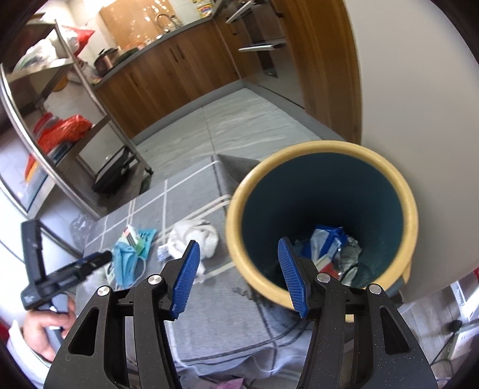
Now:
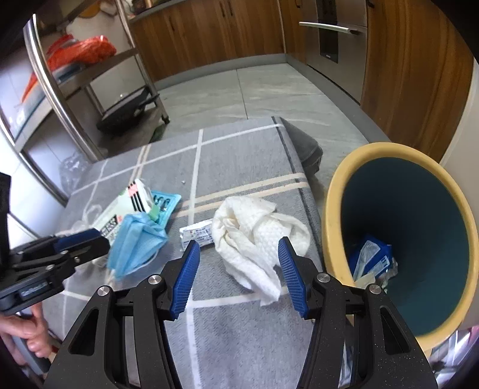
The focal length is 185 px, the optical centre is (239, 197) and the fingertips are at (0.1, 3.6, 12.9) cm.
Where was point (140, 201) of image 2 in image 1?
[132, 238]
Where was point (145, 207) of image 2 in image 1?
[135, 241]
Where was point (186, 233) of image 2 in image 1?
[162, 250]
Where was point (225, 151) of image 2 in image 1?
[180, 193]
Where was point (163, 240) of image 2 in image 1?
[147, 261]
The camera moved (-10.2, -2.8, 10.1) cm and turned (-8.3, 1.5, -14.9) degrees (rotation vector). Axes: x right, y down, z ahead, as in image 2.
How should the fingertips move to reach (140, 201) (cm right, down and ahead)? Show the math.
Same point in image 1: (132, 238)
Lens distortion: too large to triangulate
Depth by eye ≈ 21.0 cm
Right of the camera ≈ -12.6 cm
Down from the camera ≈ 0.4 cm
Offset = (right, down, depth) - fingertips = (-12.6, 0.4, 21.0) - (0.1, 3.6, 12.9) = (-12.7, -3.2, 8.1) cm
Between the fingers? no
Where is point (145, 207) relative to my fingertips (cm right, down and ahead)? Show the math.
Same point in image 1: (135, 241)
Lens distortion: too large to triangulate
Depth by eye ≈ 20.3 cm
Right of the camera ≈ -11.5 cm
Down from the camera ≈ 1.2 cm
Offset = (right, down, depth) - fingertips = (-11.5, 1.2, 20.3) - (0.1, 3.6, 12.9) = (-11.6, -2.4, 7.4) cm
Between the fingers? no
